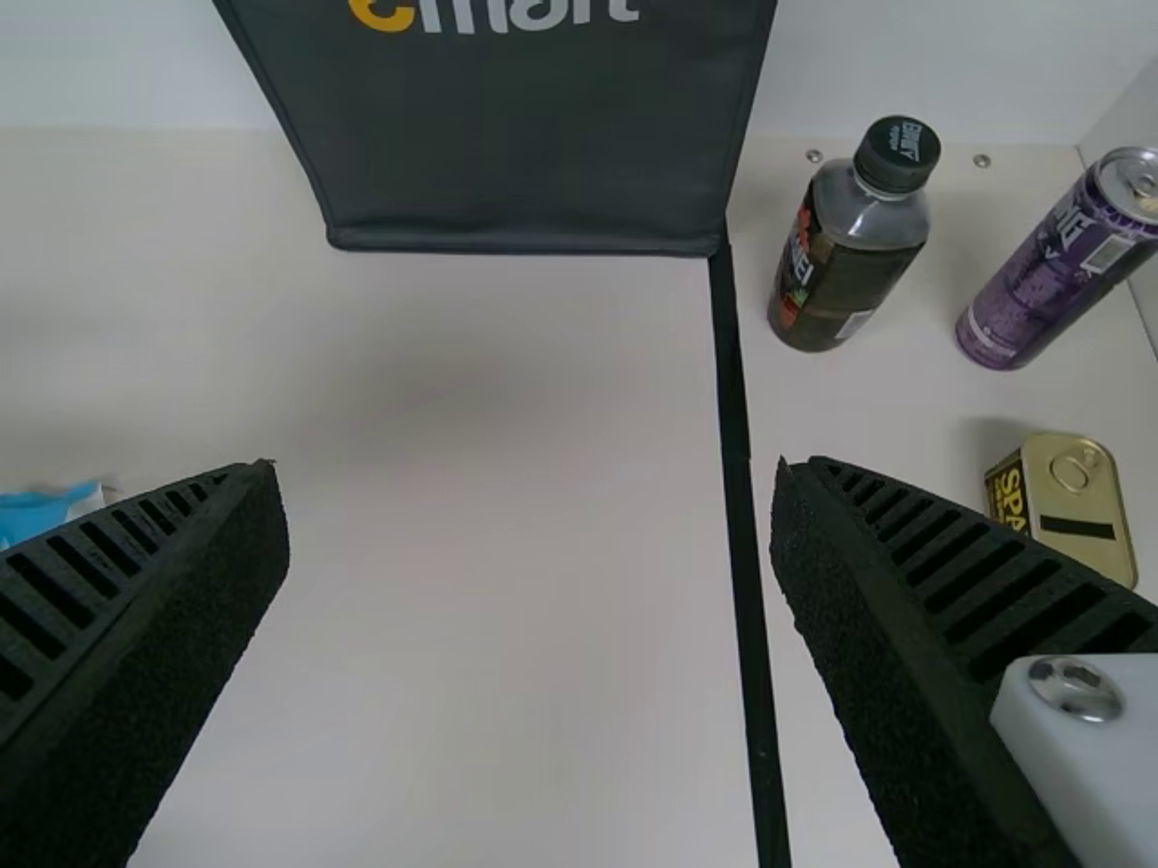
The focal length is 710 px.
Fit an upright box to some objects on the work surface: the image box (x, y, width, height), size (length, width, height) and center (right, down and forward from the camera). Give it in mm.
dark plastic bottle: [769, 116, 172, 235], [66, 46, 170], [162, -108, 440] mm

